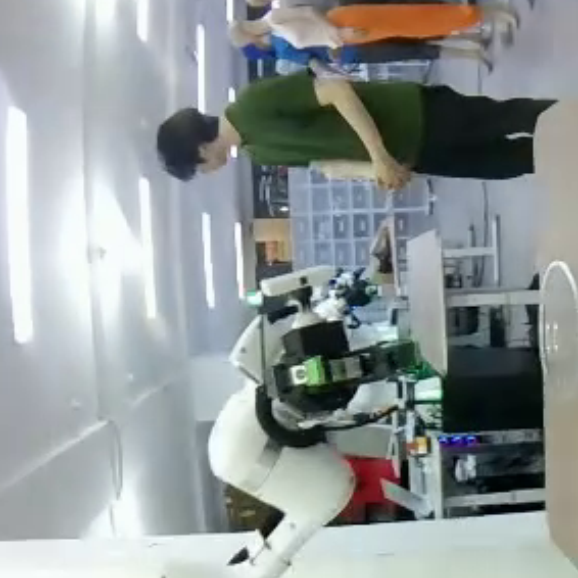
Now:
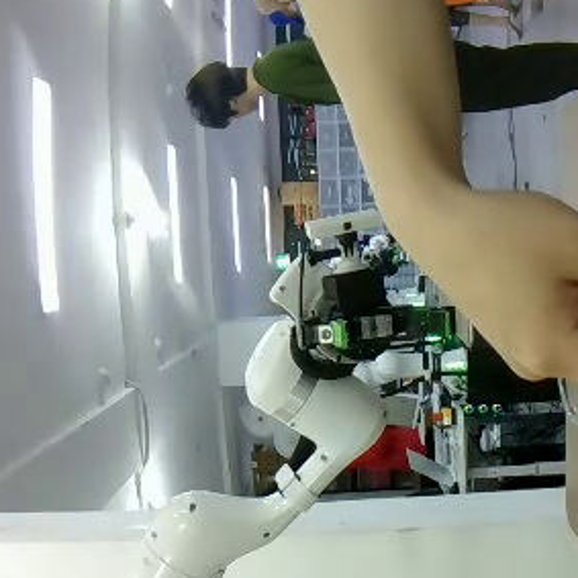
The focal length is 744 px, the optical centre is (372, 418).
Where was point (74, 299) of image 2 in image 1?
[47, 329]
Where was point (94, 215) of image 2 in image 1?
[68, 246]
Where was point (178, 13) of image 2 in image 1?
[152, 46]
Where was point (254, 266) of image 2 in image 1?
[226, 302]
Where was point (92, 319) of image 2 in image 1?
[65, 351]
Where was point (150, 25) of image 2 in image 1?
[124, 58]
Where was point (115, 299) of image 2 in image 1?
[88, 331]
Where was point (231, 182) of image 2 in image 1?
[204, 217]
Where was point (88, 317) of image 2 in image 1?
[61, 348]
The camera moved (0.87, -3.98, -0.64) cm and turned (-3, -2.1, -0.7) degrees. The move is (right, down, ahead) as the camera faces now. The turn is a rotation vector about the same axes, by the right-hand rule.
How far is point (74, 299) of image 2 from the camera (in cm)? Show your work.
Match in image 1: (47, 329)
Lens distortion: too large to triangulate
Depth by eye ≈ 290.8 cm
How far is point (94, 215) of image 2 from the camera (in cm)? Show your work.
Match in image 1: (68, 246)
Lens distortion: too large to triangulate
Depth by eye ≈ 309.2 cm
